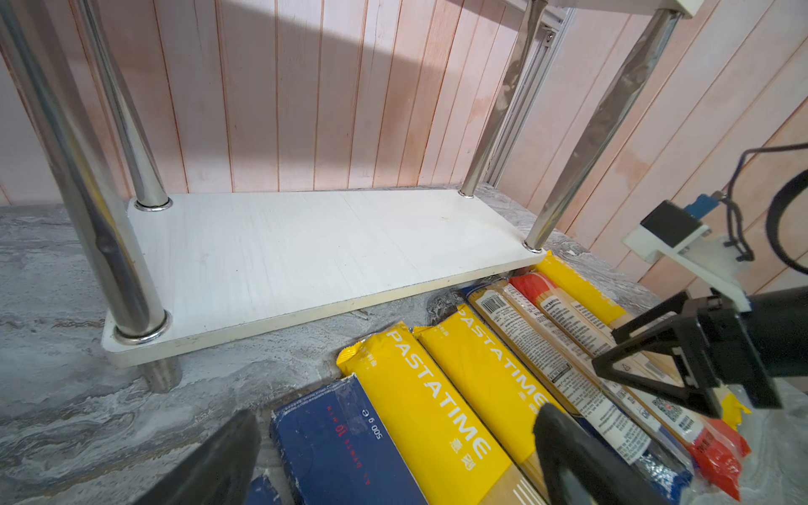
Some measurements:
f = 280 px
The sideways and vertical offset from the gripper's axis to the narrow box seen at [345, 446] is 34 mm left and 108 mm down.
Looking down the gripper's axis, the fingertips are behind the narrow box seen at [345, 446] by 59 mm.
